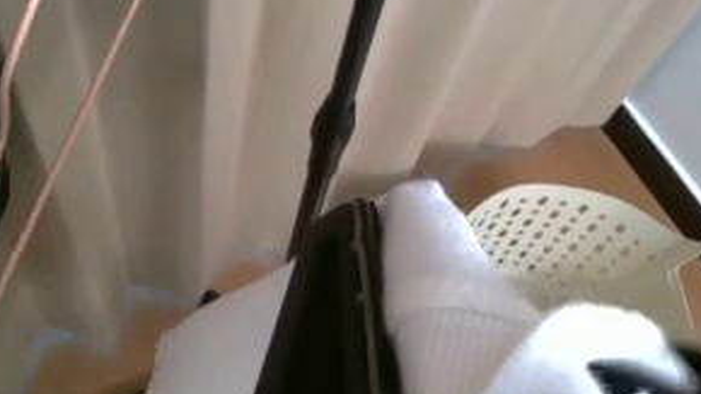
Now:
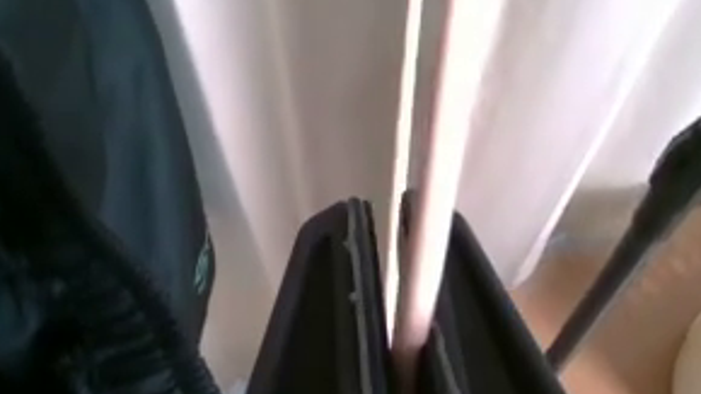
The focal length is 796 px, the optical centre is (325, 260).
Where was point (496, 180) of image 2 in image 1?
[269, 155]
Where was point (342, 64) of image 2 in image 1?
[123, 39]
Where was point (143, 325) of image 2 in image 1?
out of view
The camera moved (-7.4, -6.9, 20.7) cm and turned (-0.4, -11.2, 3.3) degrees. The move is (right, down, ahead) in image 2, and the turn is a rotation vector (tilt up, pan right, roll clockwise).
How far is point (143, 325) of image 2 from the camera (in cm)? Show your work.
Same point in image 1: out of view, so can't triangulate
Depth by eye ≈ 25.4 cm
